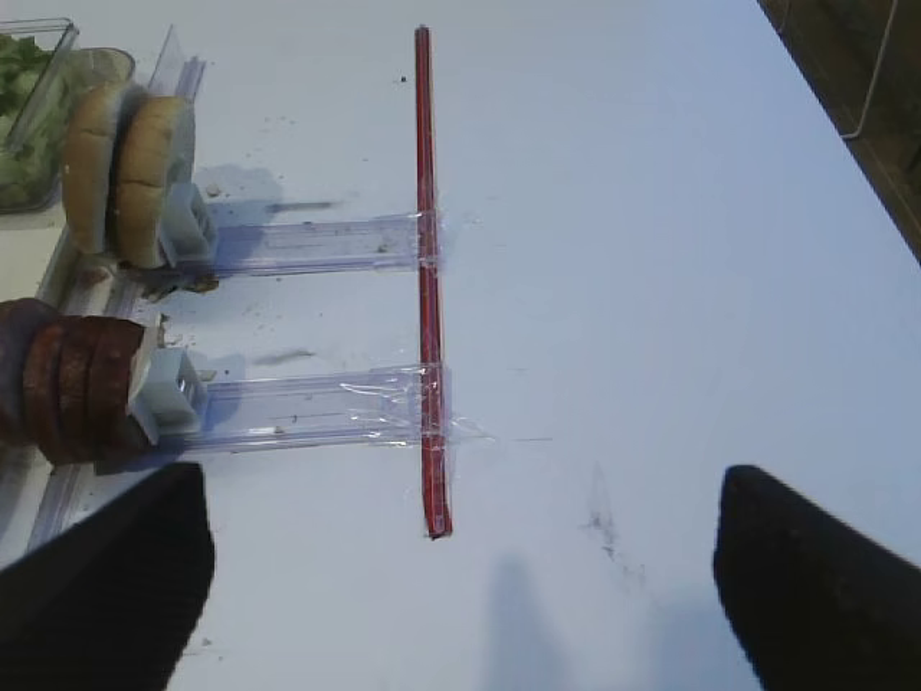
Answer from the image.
How long is a straight line from the fingertips to the patties @ (72,390)?
Answer:
The patties @ (72,390) lies roughly 22.7 cm from the fingertips.
